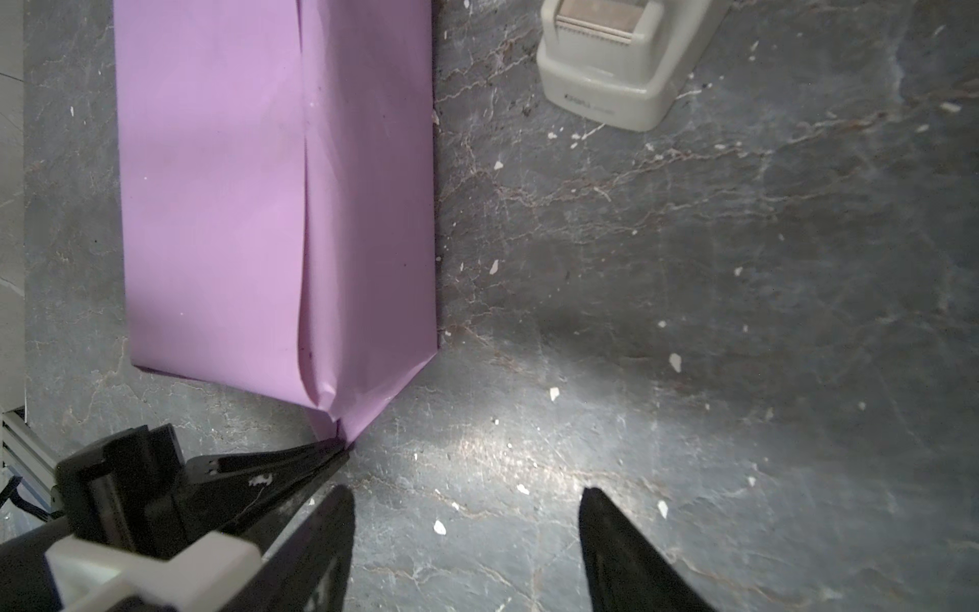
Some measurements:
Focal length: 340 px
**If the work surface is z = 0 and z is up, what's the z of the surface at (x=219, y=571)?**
Relative to the work surface, the height of the surface at (x=219, y=571) is 10.4 cm.

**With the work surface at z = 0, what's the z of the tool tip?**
The tool tip's height over the work surface is 7.3 cm.

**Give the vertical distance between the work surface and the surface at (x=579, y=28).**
The surface at (x=579, y=28) is 4.2 cm above the work surface.

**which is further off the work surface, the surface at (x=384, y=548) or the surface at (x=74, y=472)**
The one that's higher is the surface at (x=74, y=472).

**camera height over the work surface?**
The camera is 15.6 cm above the work surface.

